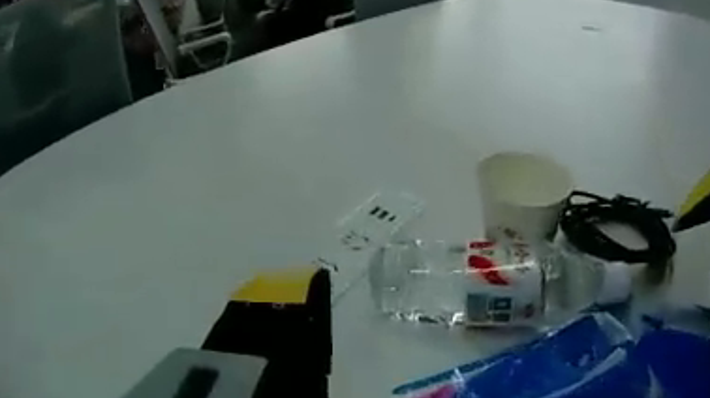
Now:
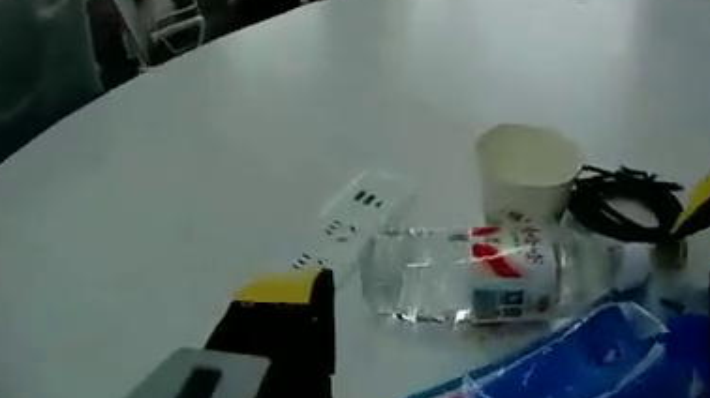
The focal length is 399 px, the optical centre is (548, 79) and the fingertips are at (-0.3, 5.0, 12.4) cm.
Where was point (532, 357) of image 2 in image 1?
[514, 356]
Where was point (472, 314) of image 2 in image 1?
[465, 317]
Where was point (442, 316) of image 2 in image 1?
[438, 317]
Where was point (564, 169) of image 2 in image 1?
[555, 193]
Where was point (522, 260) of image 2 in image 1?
[511, 271]
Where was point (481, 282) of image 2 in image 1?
[475, 288]
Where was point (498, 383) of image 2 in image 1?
[482, 377]
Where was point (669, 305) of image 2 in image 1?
[649, 321]
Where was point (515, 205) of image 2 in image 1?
[509, 223]
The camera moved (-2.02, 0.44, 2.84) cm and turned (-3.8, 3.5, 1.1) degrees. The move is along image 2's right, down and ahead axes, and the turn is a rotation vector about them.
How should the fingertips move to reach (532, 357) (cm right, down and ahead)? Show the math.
Match in image 1: (514, 356)
Lens distortion: too large to triangulate
Estimated depth ≈ 18.4 cm
Right of the camera ≈ -0.9 cm
Down from the camera ≈ 15.6 cm
From the fingertips = (right, down, depth) - fingertips = (-0.9, 15.6, 18.4) - (-0.3, 5.0, 12.4) = (-0.6, 10.6, 6.0) cm
Is that point where the fingertips would close? no
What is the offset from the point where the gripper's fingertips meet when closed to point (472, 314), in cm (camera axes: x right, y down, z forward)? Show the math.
Match in image 1: (465, 317)
Lens distortion: too large to triangulate
Estimated depth ≈ 20.8 cm
Right of the camera ≈ -4.6 cm
Down from the camera ≈ 14.2 cm
From the fingertips = (right, down, depth) - fingertips = (-4.6, 14.2, 20.8) - (-0.3, 5.0, 12.4) = (-4.3, 9.2, 8.4) cm
Is that point where the fingertips would close? no
